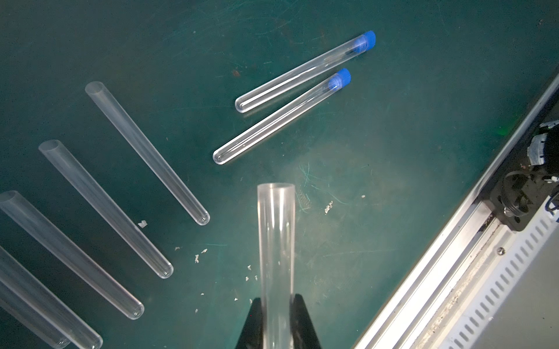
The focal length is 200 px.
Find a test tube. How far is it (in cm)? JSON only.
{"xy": [268, 126], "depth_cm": 20.1}
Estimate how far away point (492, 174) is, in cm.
24.5
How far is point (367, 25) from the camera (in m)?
0.21
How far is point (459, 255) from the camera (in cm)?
24.3
